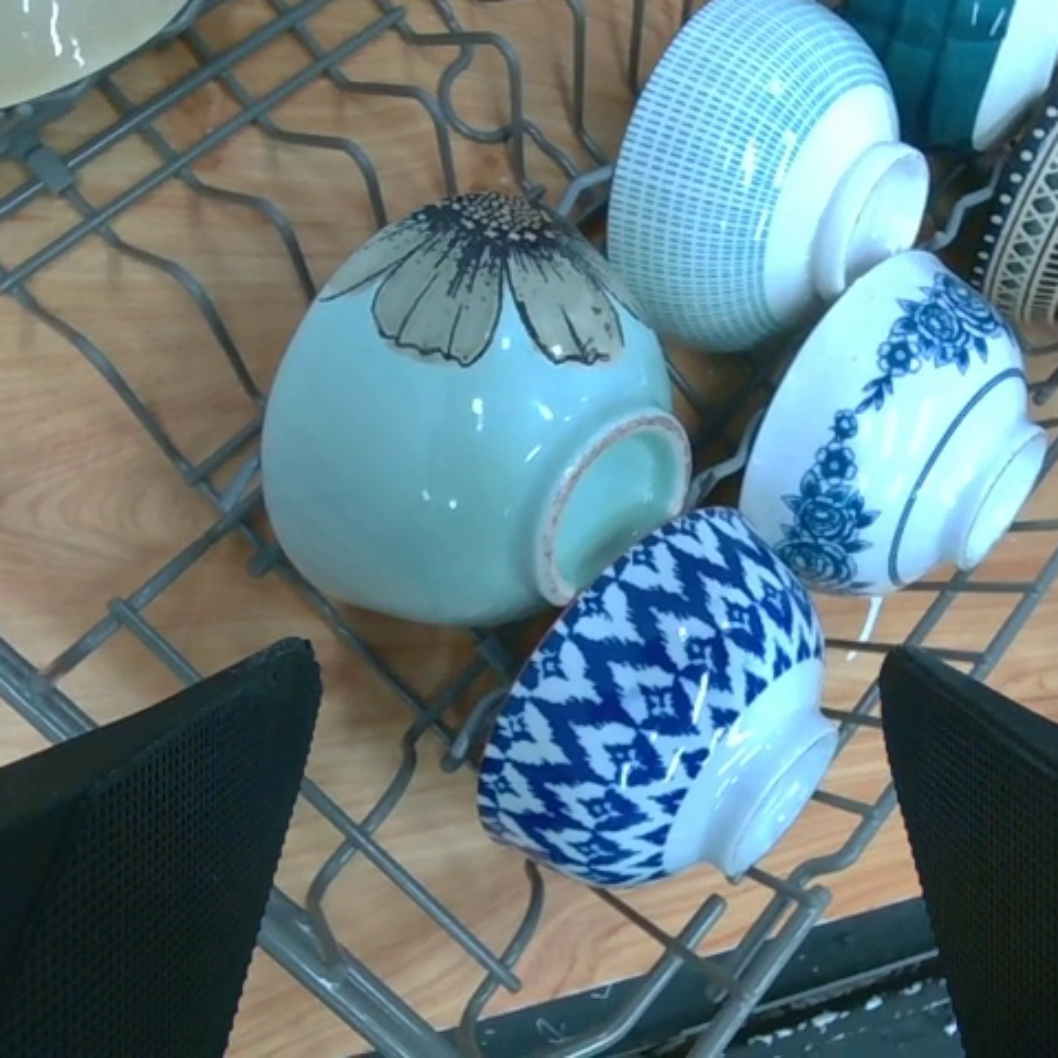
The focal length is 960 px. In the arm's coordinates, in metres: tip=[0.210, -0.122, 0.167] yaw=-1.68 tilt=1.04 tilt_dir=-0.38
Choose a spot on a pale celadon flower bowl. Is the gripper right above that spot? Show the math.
Pale celadon flower bowl: pixel (448, 430)
Spot straight below the gripper: (386, 646)
Gap right in the image: about -0.009 m (measured parallel to the ground, though from here the point appears right of the landing spot)
Gap up in the image: about 0.047 m
Image right, in the arm's axes = (cos(yaw), sin(yaw)) = (cos(-1.68), sin(-1.68)) = (-0.109, -0.994)
Image up, in the arm's axes = (-sin(yaw), cos(yaw)) = (0.994, -0.109)
Move = gap right * image right + gap up * image up = -0.009 * (-0.109, -0.994) + 0.047 * (0.994, -0.109) = (0.048, 0.004) m
Target = tip + move = (0.210, -0.122) + (0.048, 0.004) = (0.258, -0.118) m
Distance to move = sqrt(0.048^2 + 0.004^2) = 0.048 m
Lined up (within 0.02 m)? 0.048 >= 0.02, so no
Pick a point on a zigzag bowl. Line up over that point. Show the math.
Zigzag bowl: pixel (649, 706)
Spot straight below the gripper: (386, 646)
Gap right in the image: about 0.041 m
Gap up in the image: about -0.012 m
Image right, in the arm's axes = (cos(yaw), sin(yaw)) = (cos(-1.68), sin(-1.68)) = (-0.109, -0.994)
Image up, in the arm's axes = (-sin(yaw), cos(yaw)) = (0.994, -0.109)
Move = gap right * image right + gap up * image up = 0.041 * (-0.109, -0.994) + (-0.012) * (0.994, -0.109) = (-0.016, -0.039) m
Target = tip + move = (0.210, -0.122) + (-0.016, -0.039) = (0.194, -0.161) m
Distance to move = sqrt((-0.016)^2 + (-0.039)^2) = 0.042 m
Lined up already (within 0.02 m)? 0.042 >= 0.02, so no
